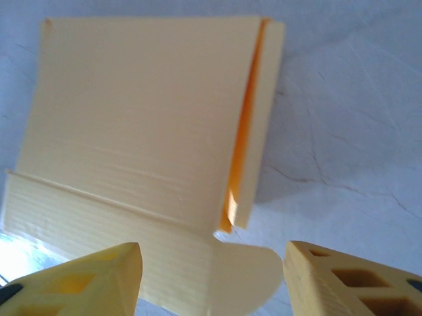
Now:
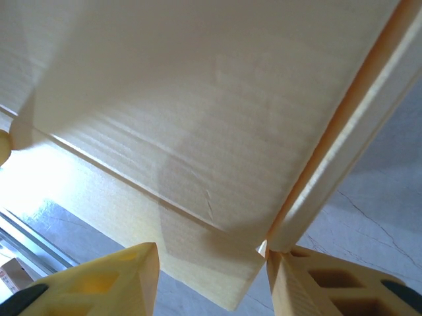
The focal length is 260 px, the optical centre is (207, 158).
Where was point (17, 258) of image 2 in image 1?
out of view
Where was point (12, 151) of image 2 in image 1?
moved
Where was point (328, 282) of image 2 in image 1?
on the gripper
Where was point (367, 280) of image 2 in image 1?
on the gripper
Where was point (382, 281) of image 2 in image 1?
on the gripper
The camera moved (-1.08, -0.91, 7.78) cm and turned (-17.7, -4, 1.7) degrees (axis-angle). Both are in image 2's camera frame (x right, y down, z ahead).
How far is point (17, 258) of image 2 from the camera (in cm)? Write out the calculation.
Same point in image 1: out of view, so can't triangulate
Estimated depth ≈ 28.3 cm
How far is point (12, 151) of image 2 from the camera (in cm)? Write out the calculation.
Same point in image 1: it moved, so can't triangulate
Estimated depth ≈ 11.3 cm
